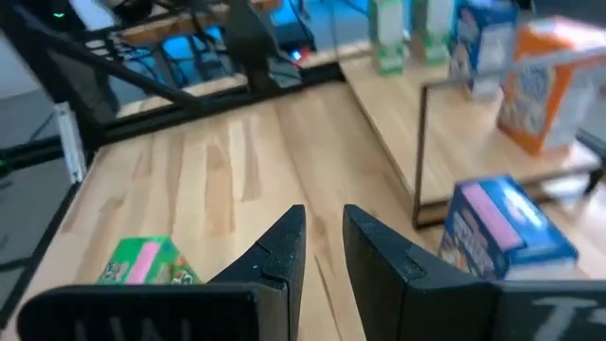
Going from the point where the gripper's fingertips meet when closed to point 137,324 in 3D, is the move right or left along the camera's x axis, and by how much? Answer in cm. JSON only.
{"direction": "left", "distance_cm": 2.9}

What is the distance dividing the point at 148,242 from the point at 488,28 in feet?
1.436

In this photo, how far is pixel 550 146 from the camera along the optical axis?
32.9 centimetres

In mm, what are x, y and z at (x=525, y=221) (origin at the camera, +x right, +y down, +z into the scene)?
(142, 34, 194)

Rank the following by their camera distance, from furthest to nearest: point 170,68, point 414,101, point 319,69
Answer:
point 170,68
point 319,69
point 414,101

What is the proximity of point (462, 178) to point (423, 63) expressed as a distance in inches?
11.62

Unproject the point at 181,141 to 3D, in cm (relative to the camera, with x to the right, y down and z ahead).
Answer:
(-23.2, -5.1, 59.7)

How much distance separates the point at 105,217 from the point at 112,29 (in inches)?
52.79

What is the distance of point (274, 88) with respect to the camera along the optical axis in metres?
0.653

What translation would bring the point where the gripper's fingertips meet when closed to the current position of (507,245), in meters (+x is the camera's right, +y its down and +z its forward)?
(0.114, 0.029, 0.078)

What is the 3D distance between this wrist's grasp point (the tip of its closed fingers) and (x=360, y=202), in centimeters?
29.9

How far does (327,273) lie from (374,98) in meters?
0.299

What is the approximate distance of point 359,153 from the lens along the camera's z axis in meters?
0.472

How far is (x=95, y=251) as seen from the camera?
41.7cm

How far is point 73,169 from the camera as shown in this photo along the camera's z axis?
560mm

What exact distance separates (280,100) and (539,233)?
0.531 meters

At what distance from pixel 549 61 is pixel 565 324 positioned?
27.3cm

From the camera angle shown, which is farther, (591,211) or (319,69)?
(319,69)

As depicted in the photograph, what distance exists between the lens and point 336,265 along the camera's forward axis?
13.24 inches

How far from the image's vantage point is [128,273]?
22.5cm

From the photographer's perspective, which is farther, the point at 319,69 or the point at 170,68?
the point at 170,68

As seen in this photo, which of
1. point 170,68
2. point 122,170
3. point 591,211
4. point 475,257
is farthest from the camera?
point 170,68

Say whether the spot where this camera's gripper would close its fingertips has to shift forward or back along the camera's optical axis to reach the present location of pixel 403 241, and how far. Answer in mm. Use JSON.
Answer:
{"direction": "back", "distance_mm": 32}

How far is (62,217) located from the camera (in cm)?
48.6

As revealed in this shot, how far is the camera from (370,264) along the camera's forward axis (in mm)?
78

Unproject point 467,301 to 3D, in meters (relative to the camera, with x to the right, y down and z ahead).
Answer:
(0.023, 0.018, 0.042)

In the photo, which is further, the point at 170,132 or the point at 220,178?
the point at 170,132
